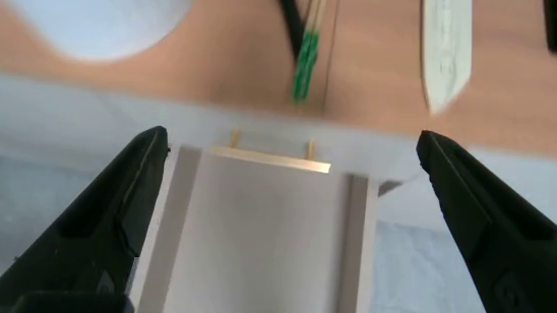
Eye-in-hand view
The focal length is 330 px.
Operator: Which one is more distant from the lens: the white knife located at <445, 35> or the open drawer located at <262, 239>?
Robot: The open drawer.
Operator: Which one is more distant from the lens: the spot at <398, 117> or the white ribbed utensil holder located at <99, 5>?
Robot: The spot at <398, 117>.
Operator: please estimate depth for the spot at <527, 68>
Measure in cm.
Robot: Roughly 32.1 centimetres.
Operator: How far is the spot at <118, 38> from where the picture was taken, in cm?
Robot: Roughly 25.0 centimetres.
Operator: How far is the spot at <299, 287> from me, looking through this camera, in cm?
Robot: Roughly 62.9 centimetres.
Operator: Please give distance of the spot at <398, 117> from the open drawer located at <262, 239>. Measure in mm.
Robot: Roughly 428 millimetres.
